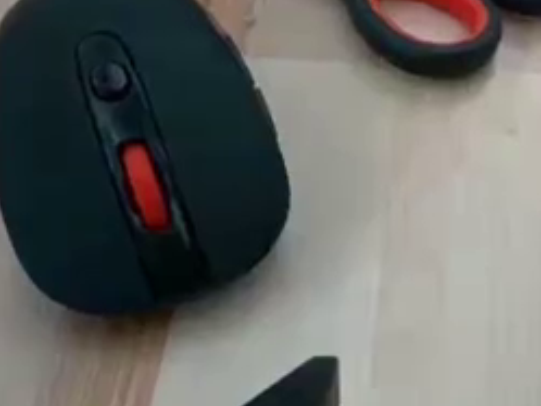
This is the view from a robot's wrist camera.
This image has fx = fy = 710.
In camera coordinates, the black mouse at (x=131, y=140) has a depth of 15.5cm.
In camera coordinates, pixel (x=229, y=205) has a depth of 15.4cm.
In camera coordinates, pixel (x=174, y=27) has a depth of 17.2cm.
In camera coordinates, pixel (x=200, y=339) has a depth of 16.1cm.
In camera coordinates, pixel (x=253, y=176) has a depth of 15.8cm.
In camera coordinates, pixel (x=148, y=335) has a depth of 16.4cm.
